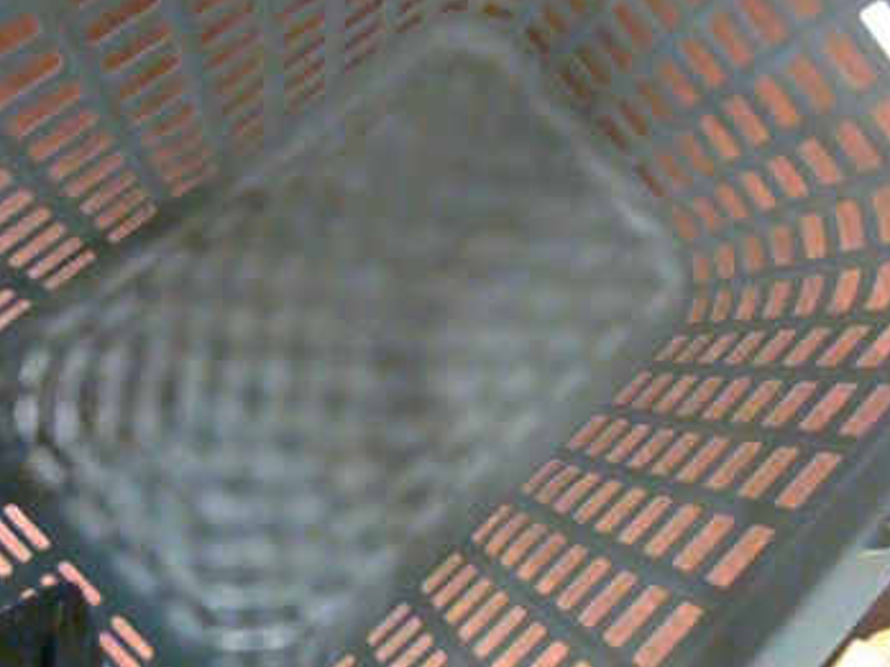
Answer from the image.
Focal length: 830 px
From the fingertips, the distance to the grey basket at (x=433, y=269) comes to 15.1 inches.
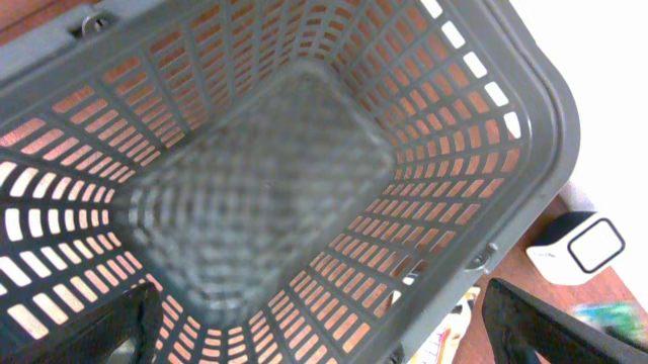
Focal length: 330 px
From the fingertips, the distance to the large grey plastic basket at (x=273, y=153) comes to 14.9 inches.
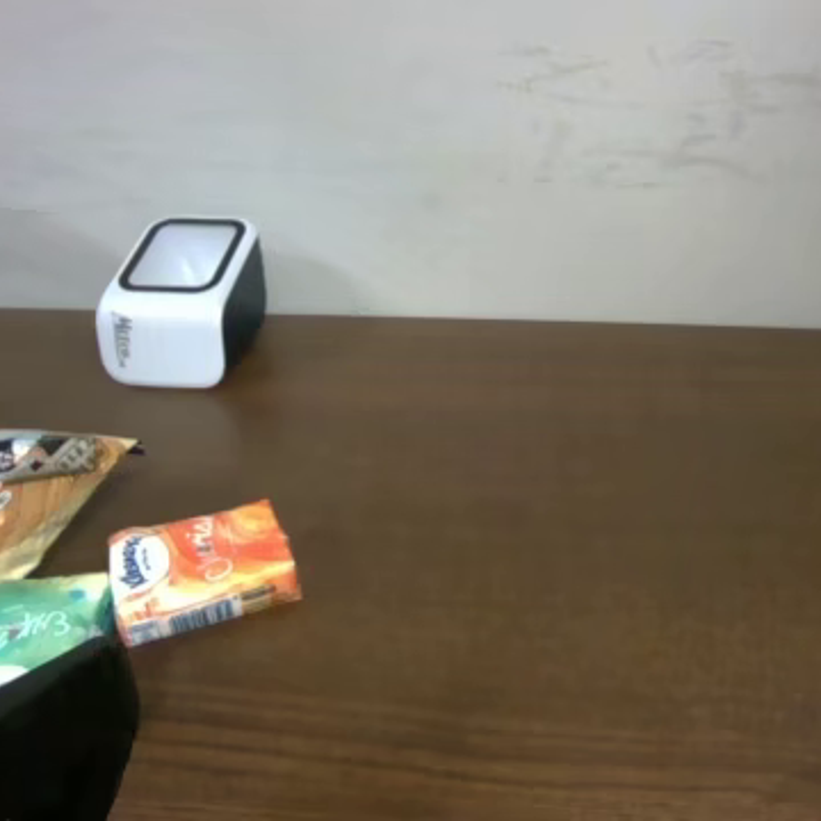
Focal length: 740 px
From the fingertips, the distance to the orange packet at (x=201, y=573) comes to 10.2 inches.
